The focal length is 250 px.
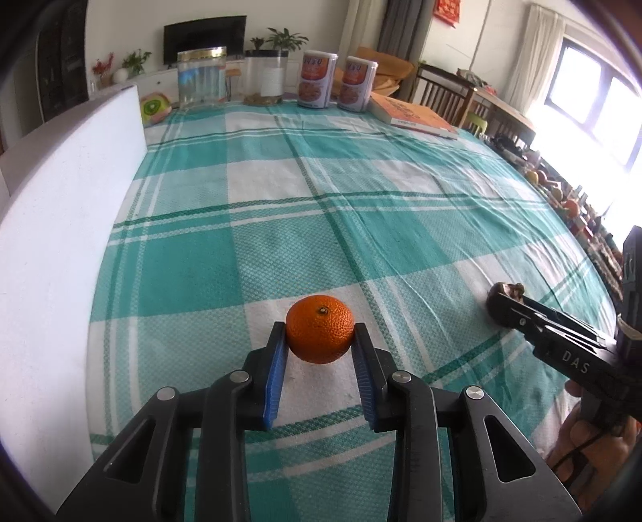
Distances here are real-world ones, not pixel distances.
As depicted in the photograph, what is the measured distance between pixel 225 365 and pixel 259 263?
0.074 m

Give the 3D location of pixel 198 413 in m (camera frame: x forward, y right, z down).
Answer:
(0.060, -0.037, 0.046)

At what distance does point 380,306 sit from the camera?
0.530 feet

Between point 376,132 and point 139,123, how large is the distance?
363mm

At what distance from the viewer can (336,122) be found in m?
0.377

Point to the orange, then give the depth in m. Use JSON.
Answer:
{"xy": [320, 333], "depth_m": 0.102}

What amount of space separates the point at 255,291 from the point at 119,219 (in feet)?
0.520

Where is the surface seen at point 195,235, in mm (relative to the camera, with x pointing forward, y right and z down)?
(176, -95, -24)

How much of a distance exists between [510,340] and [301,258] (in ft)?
0.626

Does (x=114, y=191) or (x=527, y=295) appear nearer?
(x=114, y=191)

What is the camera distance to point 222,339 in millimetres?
131

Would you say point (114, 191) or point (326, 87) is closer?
point (114, 191)

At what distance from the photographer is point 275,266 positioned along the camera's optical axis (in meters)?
0.170

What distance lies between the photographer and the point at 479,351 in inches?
5.86

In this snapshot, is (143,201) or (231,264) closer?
(231,264)

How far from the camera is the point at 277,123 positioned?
0.333 meters

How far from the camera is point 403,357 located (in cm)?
14.0

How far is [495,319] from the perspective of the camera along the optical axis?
16.3cm
